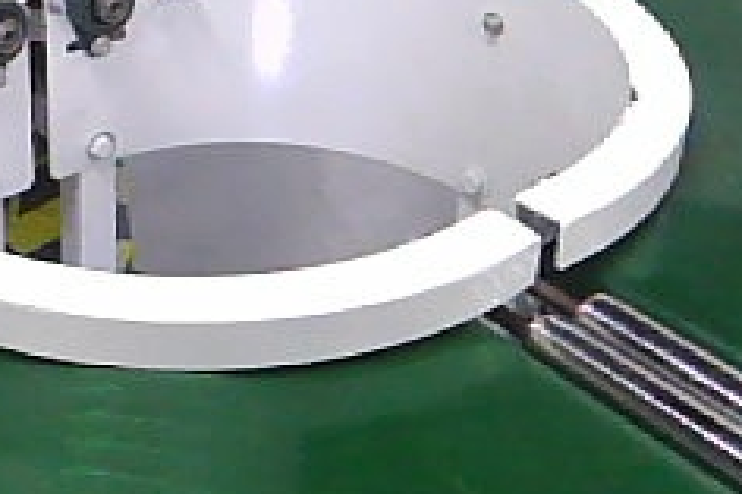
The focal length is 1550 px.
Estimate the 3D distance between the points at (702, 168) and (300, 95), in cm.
43.9
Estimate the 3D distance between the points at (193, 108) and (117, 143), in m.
0.08
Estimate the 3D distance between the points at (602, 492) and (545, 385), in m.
0.08
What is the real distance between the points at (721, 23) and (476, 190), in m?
0.24
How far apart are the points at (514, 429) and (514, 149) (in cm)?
50.4
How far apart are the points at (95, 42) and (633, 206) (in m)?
0.54
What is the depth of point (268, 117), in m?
1.41
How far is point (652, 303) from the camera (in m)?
0.90
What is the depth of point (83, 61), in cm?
133.7
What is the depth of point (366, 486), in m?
0.75
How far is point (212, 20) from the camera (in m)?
1.36
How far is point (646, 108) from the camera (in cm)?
100.8
